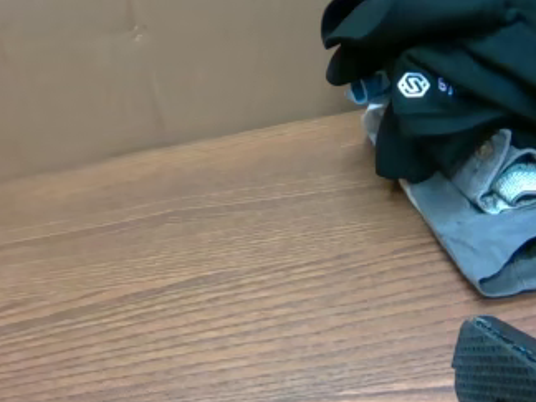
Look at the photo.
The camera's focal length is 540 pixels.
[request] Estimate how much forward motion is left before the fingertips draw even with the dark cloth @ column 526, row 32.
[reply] 0.272 m.
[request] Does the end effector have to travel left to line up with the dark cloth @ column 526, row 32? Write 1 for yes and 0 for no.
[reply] 0
